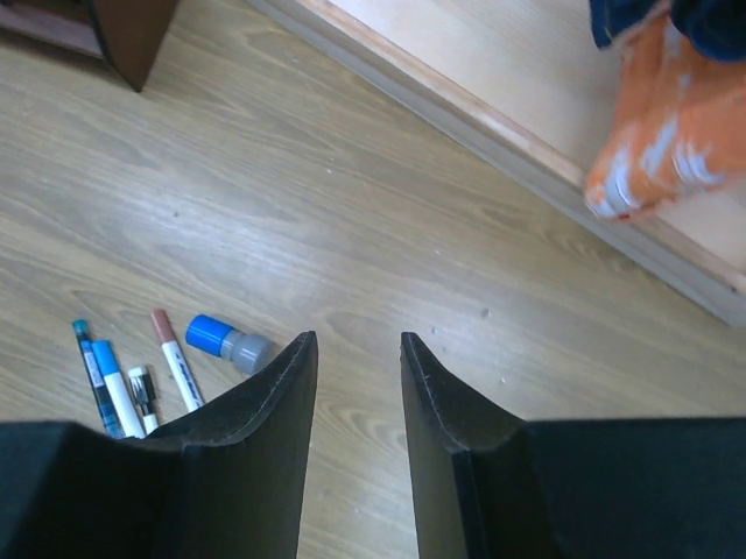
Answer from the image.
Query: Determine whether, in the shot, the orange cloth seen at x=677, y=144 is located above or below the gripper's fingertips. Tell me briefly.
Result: In the shot, the orange cloth seen at x=677, y=144 is above the gripper's fingertips.
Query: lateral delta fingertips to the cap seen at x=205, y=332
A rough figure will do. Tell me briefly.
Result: Around 13 cm left.
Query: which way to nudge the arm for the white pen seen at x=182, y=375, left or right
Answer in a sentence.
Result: It's left for the white pen seen at x=182, y=375.
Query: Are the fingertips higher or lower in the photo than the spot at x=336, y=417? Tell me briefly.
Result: The fingertips are higher in the photo.
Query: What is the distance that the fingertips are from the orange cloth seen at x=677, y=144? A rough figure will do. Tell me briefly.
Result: 23 cm in a straight line.
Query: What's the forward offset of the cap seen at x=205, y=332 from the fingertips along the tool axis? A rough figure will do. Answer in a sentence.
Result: It's 12 cm.
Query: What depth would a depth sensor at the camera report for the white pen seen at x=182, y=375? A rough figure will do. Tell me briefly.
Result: Roughly 38 cm.
